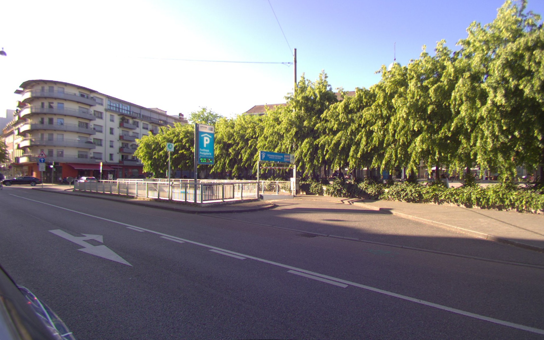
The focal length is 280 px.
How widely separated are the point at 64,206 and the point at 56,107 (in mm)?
48954

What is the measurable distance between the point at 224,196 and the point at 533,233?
1150 centimetres

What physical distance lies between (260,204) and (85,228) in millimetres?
7931

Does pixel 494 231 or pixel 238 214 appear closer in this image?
pixel 494 231

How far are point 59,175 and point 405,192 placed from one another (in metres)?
68.0

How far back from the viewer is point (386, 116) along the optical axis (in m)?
15.2

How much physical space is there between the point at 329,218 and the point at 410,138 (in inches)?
242

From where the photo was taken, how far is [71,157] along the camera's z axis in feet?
175

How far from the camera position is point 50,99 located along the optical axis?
166ft

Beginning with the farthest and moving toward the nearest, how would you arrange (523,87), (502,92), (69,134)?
(69,134) > (523,87) > (502,92)

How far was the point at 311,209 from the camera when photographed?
12.9 metres

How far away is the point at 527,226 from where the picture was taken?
812 centimetres

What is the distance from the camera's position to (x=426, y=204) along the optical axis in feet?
44.1

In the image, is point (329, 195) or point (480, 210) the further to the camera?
point (329, 195)

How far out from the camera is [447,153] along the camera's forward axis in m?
12.5

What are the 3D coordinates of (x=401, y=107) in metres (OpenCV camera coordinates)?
(6.25, -2.82, 13.26)

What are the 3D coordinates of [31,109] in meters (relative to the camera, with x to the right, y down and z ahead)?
(-46.07, -11.31, 55.15)

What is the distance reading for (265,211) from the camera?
12.6m

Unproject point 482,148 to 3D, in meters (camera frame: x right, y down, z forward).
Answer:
(8.54, -0.80, 11.23)

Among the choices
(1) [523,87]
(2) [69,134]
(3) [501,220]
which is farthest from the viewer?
(2) [69,134]

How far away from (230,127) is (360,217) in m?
21.5

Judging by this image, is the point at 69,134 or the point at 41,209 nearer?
the point at 41,209

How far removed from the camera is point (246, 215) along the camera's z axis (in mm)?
11407
